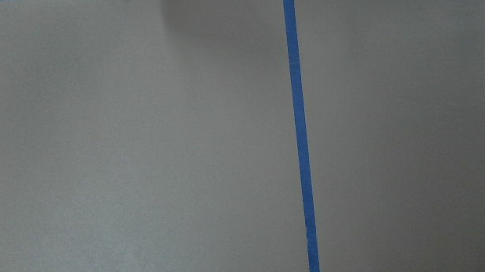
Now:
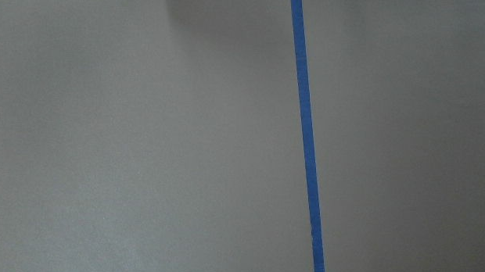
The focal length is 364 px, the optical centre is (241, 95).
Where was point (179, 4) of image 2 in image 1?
[174, 10]
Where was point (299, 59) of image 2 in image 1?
[292, 63]
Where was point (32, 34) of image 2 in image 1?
[29, 40]
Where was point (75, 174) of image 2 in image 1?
[72, 179]
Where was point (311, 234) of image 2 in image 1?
[306, 236]
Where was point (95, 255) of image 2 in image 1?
[93, 260]
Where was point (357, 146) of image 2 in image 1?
[351, 149]
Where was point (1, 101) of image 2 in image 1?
out of view
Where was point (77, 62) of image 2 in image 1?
[73, 68]
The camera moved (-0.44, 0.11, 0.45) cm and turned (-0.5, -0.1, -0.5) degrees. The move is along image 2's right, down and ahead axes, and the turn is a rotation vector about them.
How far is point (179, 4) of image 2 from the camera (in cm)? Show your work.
In image 1: (174, 10)
Lens distortion: small
Corrected for the turn = (174, 10) rotated by (0.5, 0.1, 0.5) degrees = (175, 6)
Disparity in x = 175 - 179 = -4 px, too small to triangulate
Depth ≈ 32.9 cm
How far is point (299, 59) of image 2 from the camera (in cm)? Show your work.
In image 1: (292, 63)
Lens distortion: small
Corrected for the turn = (292, 63) rotated by (0.5, 0.1, 0.5) degrees = (293, 60)
Disparity in x = 293 - 299 = -6 px, too small to triangulate
Depth ≈ 33.1 cm
